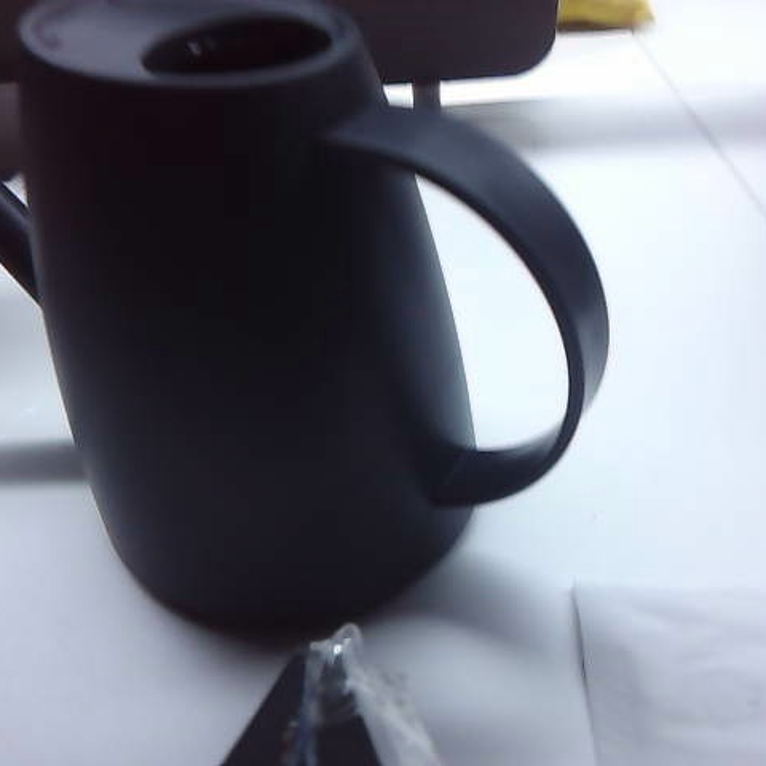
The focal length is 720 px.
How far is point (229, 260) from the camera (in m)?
0.171
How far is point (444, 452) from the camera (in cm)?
22.5
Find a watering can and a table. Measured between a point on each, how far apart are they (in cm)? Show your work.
Watering can: at (240, 305), depth: about 17.7 cm
Table: at (726, 463), depth: about 27.5 cm
Gap in the image plane: about 17.2 cm
Depth gap = 27.5 - 17.7 = 9.8 cm
Total distance = sqrt(gap in the image plane^2 + depth gap^2) = sqrt(17.2^2 + 9.8^2) = 19.8 cm
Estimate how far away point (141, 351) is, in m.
0.188
